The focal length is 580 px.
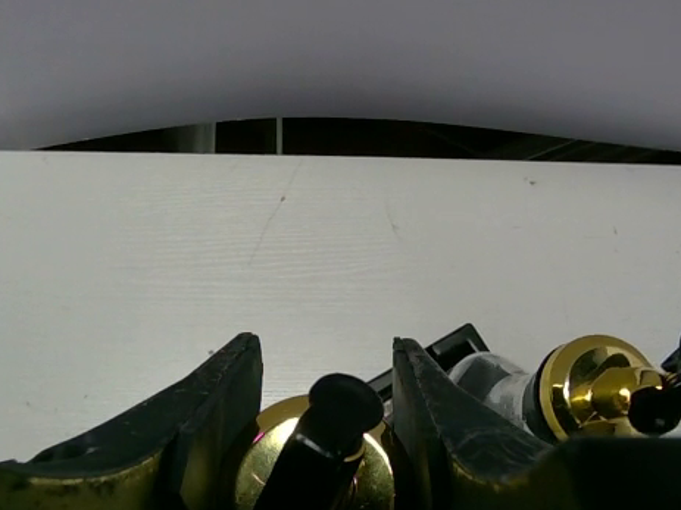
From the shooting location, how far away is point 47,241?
0.433m

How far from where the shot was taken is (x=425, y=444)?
86 millimetres

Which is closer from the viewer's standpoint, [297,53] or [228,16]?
[228,16]

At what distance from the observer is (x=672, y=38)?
43.0 centimetres

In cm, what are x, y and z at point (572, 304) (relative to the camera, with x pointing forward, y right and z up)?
(45.8, 18.7, -4.0)

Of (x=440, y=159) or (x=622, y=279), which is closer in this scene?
(x=622, y=279)

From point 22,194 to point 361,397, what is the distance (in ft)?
1.417

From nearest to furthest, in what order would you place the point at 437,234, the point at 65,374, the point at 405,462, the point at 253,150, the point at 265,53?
the point at 405,462
the point at 65,374
the point at 265,53
the point at 437,234
the point at 253,150

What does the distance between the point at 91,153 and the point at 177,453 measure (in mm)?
443

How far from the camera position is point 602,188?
508 mm

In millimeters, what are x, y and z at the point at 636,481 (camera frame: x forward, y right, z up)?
(32, 17, -13)

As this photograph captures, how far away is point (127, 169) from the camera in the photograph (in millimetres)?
465

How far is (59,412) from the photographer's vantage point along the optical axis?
0.384 m

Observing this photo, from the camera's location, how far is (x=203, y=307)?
425 millimetres

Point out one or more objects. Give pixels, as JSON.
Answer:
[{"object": "glass bottle", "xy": [330, 500]}]

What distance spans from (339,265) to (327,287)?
0.068 feet

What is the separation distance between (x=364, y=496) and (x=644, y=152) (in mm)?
551

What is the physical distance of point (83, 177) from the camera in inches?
18.05
